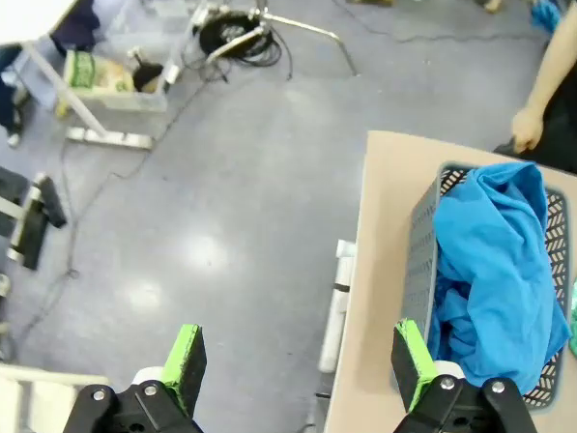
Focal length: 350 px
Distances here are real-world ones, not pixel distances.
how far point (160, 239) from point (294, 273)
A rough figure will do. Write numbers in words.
two feet

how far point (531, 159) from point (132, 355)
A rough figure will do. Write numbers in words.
five feet

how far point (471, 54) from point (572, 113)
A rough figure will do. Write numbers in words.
four feet

